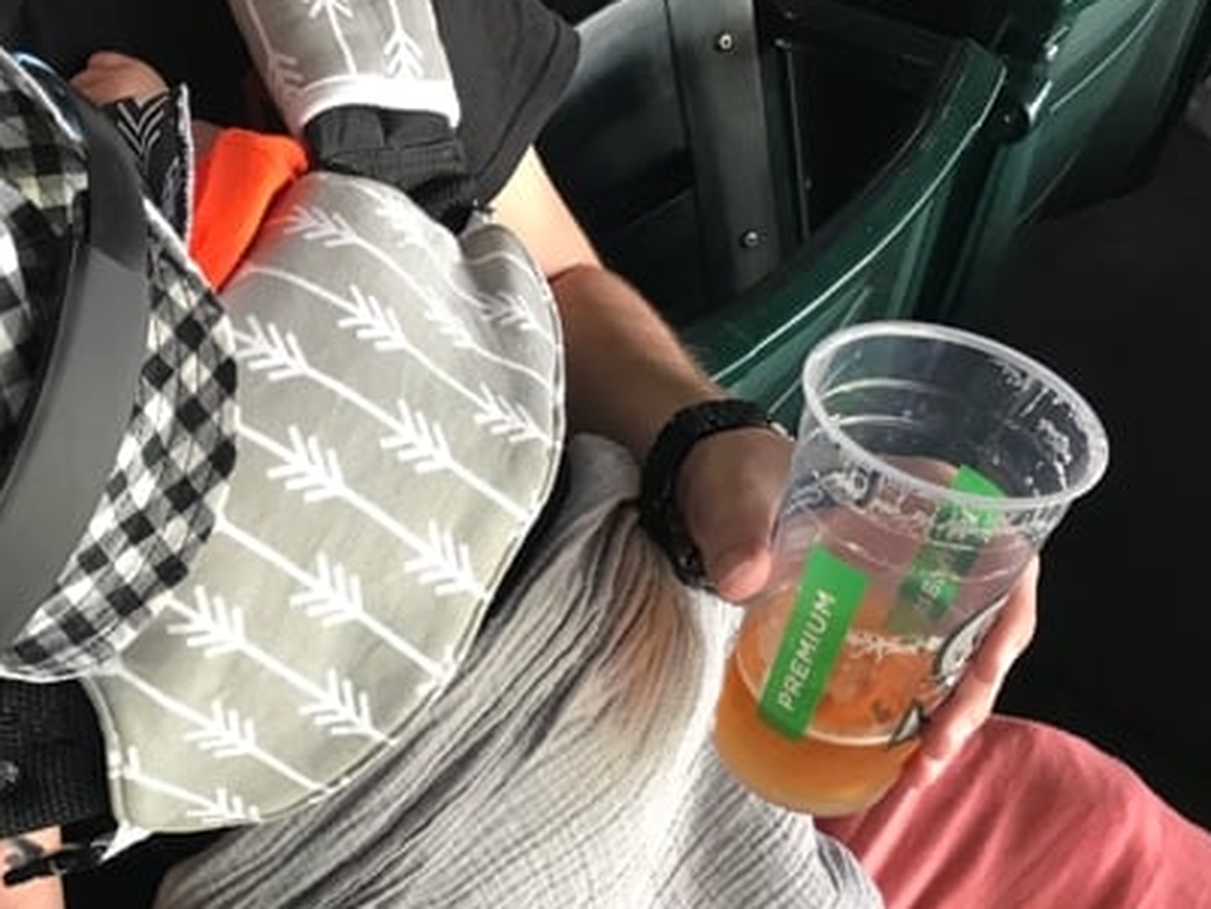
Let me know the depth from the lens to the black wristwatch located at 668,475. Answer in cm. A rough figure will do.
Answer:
About 94 centimetres from the camera.
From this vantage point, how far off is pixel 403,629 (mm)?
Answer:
I'd say 813 millimetres.
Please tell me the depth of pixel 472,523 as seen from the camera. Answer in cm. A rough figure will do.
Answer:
The camera is 82 centimetres from pixel 472,523.
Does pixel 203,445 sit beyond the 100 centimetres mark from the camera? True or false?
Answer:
false
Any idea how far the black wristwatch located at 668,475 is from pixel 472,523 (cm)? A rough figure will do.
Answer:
About 15 centimetres apart.
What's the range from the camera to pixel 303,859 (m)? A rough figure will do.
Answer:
About 0.87 metres from the camera.
